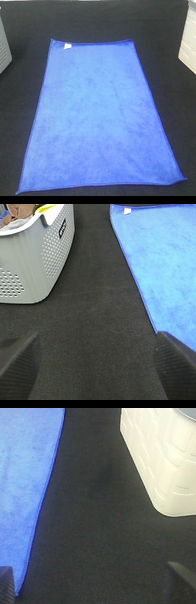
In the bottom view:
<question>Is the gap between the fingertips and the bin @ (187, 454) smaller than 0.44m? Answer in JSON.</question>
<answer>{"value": true}</answer>
